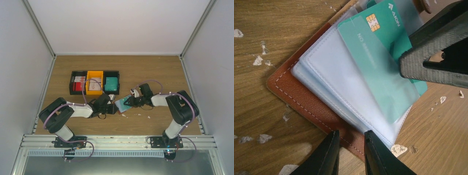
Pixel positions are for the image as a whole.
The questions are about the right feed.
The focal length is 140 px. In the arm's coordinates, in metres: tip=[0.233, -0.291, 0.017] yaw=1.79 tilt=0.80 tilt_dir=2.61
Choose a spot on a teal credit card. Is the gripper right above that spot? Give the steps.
Teal credit card: pixel (380, 65)
Going straight down, the gripper lands at: (345, 138)
Error right in the picture: about 0.022 m
Error up in the picture: about 0.052 m
Picture right, in the arm's axes = (cos(yaw), sin(yaw)) = (cos(1.79), sin(1.79)) = (-0.217, 0.976)
Picture up, in the arm's axes = (-sin(yaw), cos(yaw)) = (-0.976, -0.217)
Move = error right * picture right + error up * picture up = 0.022 * (-0.217, 0.976) + 0.052 * (-0.976, -0.217) = (-0.056, 0.010) m
Target = tip + move = (0.233, -0.291) + (-0.056, 0.010) = (0.177, -0.281) m
Distance to move = sqrt((-0.056)^2 + 0.010^2) = 0.057 m
Lined up (within 0.02 m)? 0.057 >= 0.02, so no
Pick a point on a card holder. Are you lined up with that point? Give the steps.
Card holder: pixel (304, 98)
Going straight down, the gripper lands at: (345, 138)
Error right in the picture: about -0.030 m
Error up in the picture: about 0.028 m
Picture right, in the arm's axes = (cos(yaw), sin(yaw)) = (cos(1.79), sin(1.79)) = (-0.217, 0.976)
Picture up, in the arm's axes = (-sin(yaw), cos(yaw)) = (-0.976, -0.217)
Move = error right * picture right + error up * picture up = -0.030 * (-0.217, 0.976) + 0.028 * (-0.976, -0.217) = (-0.021, -0.035) m
Target = tip + move = (0.233, -0.291) + (-0.021, -0.035) = (0.212, -0.326) m
Distance to move = sqrt((-0.021)^2 + (-0.035)^2) = 0.041 m
Lined up (within 0.02 m)? 0.041 >= 0.02, so no
